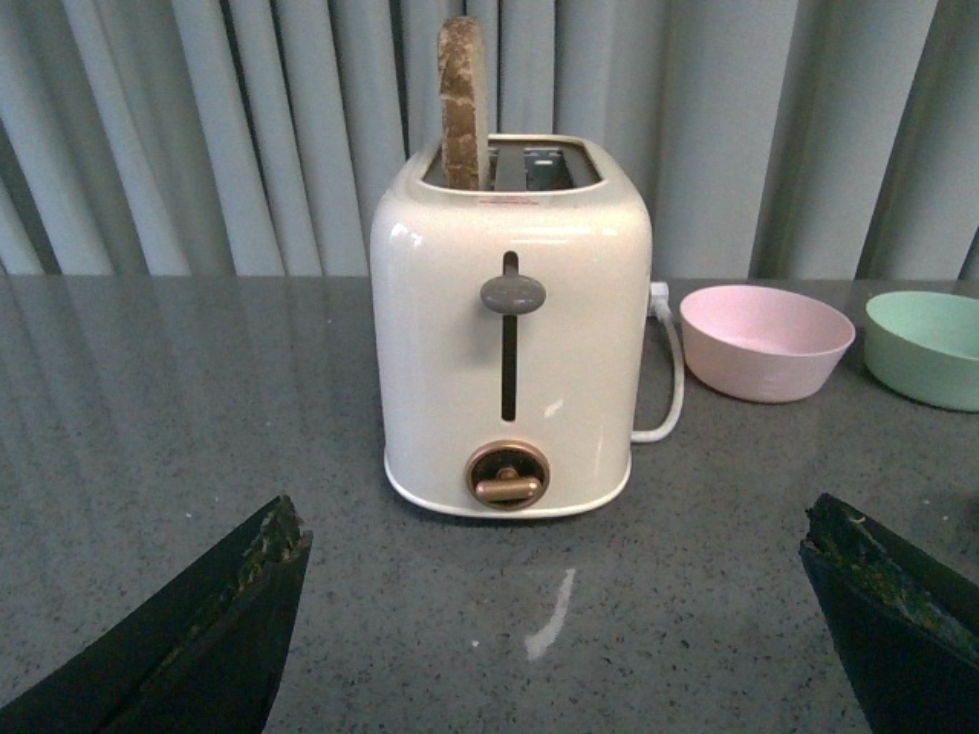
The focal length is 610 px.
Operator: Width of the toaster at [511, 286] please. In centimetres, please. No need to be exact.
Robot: Roughly 12 centimetres
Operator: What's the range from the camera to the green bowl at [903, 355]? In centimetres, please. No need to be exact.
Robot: Roughly 41 centimetres
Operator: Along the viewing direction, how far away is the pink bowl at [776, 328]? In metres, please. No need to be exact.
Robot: Roughly 0.48 metres
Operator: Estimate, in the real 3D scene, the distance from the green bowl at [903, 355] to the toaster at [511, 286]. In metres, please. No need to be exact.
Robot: Roughly 0.33 metres
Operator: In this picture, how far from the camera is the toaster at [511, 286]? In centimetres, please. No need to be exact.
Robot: Roughly 22 centimetres
